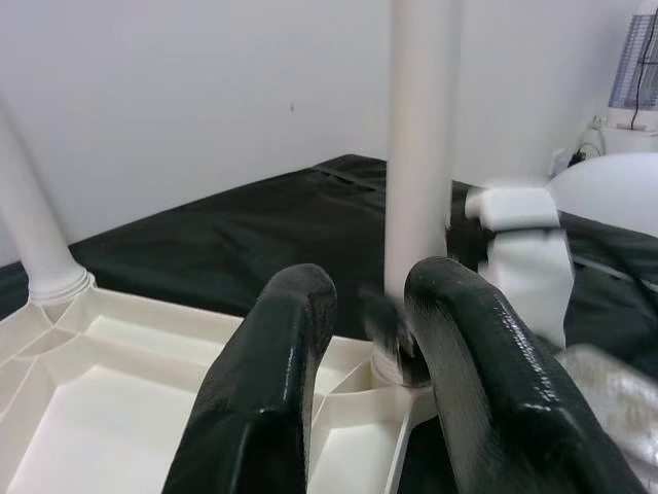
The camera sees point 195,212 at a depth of 0.625 m.
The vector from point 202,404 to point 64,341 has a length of 0.350 m.
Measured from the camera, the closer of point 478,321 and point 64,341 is point 478,321.
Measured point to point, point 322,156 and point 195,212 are 0.253 m apart.
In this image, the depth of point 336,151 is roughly 0.773 m.
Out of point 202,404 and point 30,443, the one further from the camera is point 30,443.
